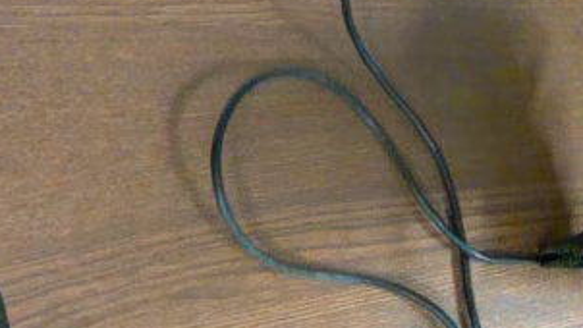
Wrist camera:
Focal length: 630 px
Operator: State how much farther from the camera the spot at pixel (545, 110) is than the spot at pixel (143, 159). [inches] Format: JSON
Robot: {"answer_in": 4.7}
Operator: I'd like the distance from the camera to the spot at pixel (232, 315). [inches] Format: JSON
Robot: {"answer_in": 14.1}
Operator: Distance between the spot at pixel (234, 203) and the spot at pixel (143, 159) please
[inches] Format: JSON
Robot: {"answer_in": 2.3}
